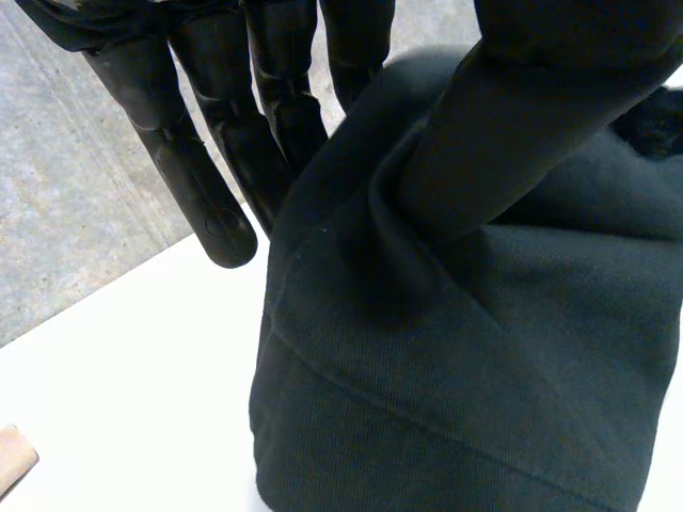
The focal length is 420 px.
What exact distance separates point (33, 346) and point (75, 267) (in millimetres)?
131

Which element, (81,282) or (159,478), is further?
(81,282)

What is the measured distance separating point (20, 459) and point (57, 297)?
0.38m

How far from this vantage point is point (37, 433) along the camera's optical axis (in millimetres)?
301

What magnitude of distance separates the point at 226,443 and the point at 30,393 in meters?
0.26

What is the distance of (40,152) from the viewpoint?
1.796 feet

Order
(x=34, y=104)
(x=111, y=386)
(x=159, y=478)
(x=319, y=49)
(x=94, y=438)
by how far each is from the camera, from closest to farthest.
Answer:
(x=159, y=478)
(x=94, y=438)
(x=111, y=386)
(x=34, y=104)
(x=319, y=49)

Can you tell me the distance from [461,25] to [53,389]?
1084mm

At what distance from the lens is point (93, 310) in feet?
1.70

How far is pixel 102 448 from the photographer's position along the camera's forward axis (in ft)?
0.85

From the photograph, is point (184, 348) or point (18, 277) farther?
point (18, 277)

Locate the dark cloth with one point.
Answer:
(479,351)

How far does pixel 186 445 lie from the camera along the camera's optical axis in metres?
0.23

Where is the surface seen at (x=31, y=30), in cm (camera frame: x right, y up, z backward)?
(-39.4, 29.1, -52.7)

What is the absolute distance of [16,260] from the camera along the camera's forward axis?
54.7cm

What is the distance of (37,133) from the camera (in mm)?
544

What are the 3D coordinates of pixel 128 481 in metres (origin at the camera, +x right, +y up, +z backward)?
(-0.116, -0.121, -0.226)

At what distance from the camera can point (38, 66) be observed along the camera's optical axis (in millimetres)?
536
